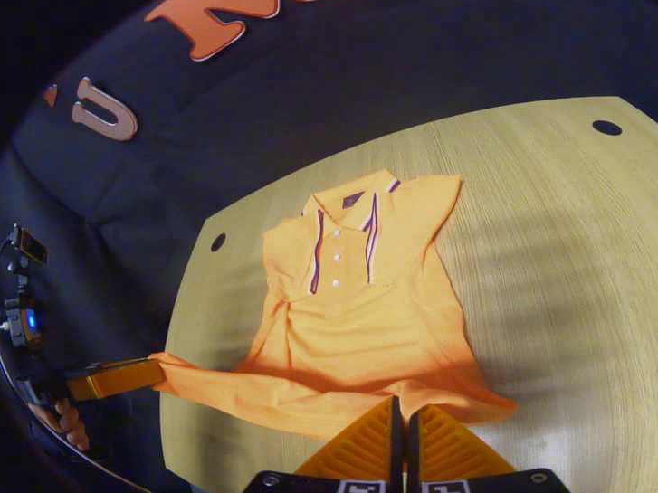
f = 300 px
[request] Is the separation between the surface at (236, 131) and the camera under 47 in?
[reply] yes
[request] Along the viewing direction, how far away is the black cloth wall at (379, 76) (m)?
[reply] Estimated at 0.420 m.
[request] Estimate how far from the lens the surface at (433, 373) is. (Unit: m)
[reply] 0.223 m or so.
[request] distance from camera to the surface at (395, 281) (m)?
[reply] Looks like 0.310 m.
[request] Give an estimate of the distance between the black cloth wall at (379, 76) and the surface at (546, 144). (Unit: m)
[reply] 0.301 m or so.
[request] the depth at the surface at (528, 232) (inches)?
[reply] 10.3 in.
